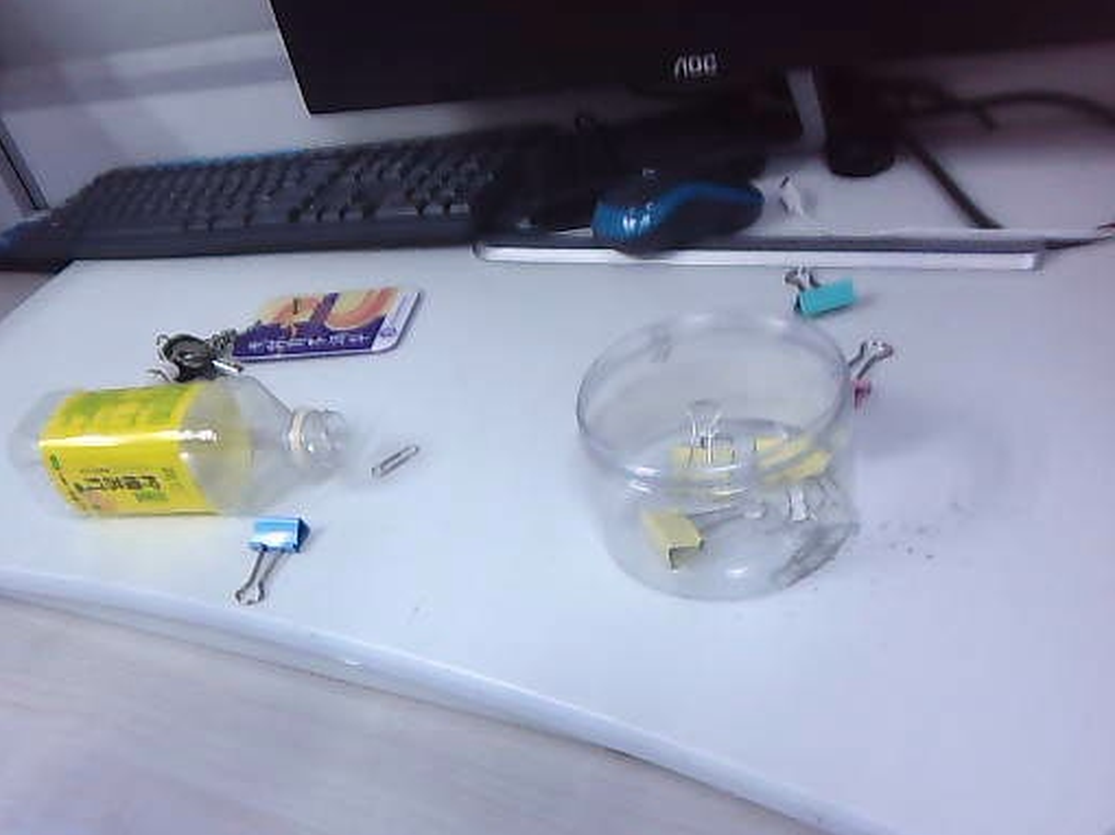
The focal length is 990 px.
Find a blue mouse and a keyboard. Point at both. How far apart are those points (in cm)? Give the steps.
Blue mouse: at (650, 213), depth ≈ 54.3 cm
Keyboard: at (427, 191), depth ≈ 67.0 cm
Offset across the image ≈ 13.3 cm
Depth offset = 67.0 - 54.3 = 12.7 cm
Distance = √(offset across the image² + depth offset²) = √(13.3² + 12.7²) = 18.4 cm
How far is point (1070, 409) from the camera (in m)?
0.401
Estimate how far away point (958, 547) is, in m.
0.365
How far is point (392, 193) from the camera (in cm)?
68.5
